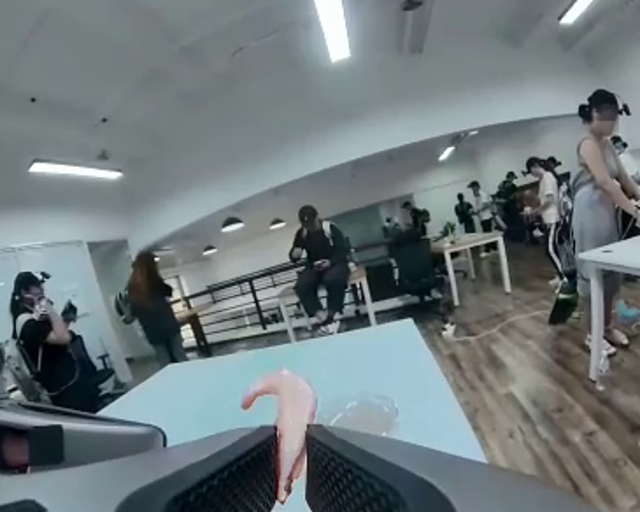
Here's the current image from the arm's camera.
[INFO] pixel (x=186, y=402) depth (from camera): 0.68 meters.
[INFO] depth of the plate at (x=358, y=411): 0.47 meters.
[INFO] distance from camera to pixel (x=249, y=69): 2.73 meters.
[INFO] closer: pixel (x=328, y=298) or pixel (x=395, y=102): Pixel (x=328, y=298).
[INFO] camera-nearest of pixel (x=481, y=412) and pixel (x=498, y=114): Pixel (x=481, y=412).
